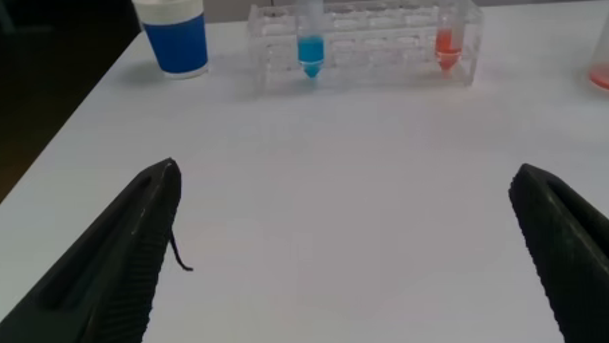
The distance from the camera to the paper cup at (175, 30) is 19 in.
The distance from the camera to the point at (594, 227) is 3 in.
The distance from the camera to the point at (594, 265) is 3 in.
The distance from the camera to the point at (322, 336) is 10 in.
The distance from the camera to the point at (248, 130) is 17 in.
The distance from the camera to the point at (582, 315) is 3 in.
